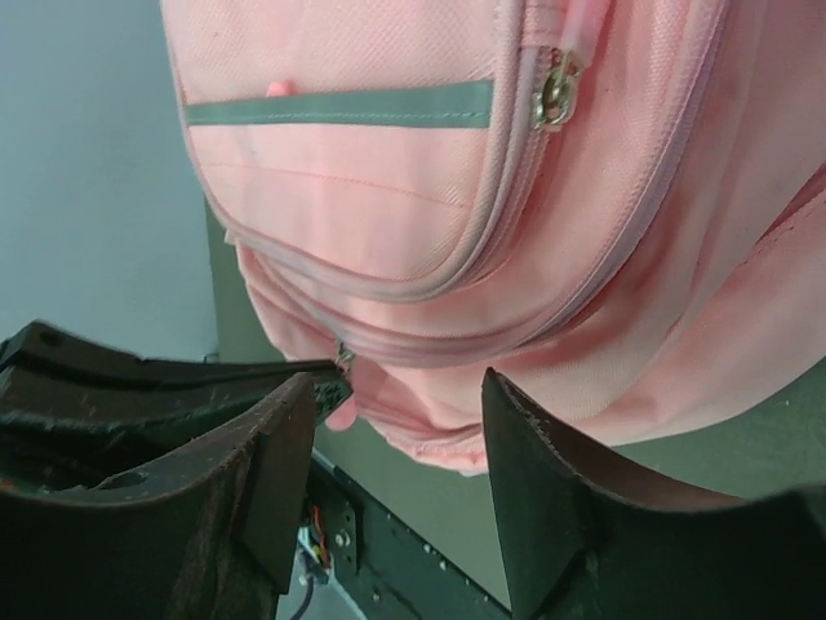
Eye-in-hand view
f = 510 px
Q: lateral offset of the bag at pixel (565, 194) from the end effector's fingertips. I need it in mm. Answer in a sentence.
The left/right displacement of the bag at pixel (565, 194) relative to the tool tip is 43mm to the right.
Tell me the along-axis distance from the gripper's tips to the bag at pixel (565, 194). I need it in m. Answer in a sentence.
Measured along the approach axis, the fingertips are short of the bag at pixel (565, 194) by 0.027m.
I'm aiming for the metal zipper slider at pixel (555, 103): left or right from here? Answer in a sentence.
Horizontally, the metal zipper slider at pixel (555, 103) is offset from the gripper to the right.
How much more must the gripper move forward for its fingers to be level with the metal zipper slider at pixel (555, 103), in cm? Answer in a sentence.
The gripper's remaining advance to be level with the metal zipper slider at pixel (555, 103) is 2.8cm.
